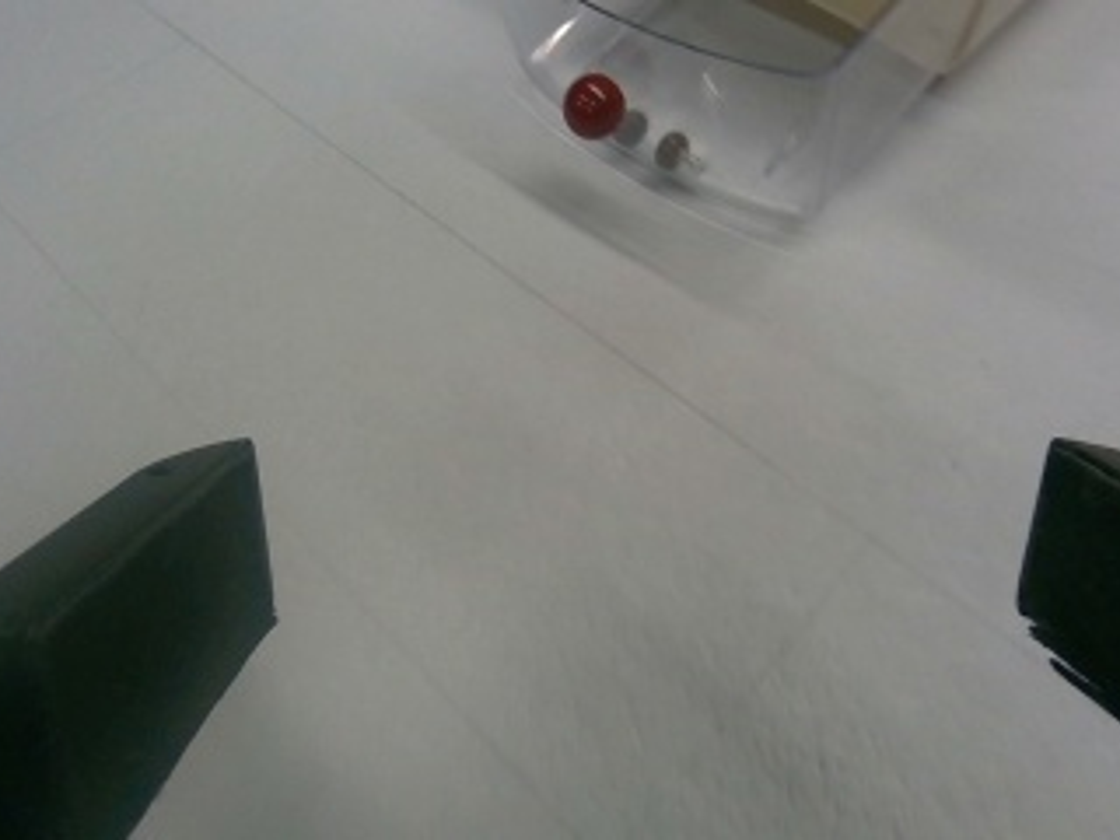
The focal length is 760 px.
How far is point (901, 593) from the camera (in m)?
0.17
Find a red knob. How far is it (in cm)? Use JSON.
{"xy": [593, 99], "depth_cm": 20.2}
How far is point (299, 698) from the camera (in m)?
0.17
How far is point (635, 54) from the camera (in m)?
0.26
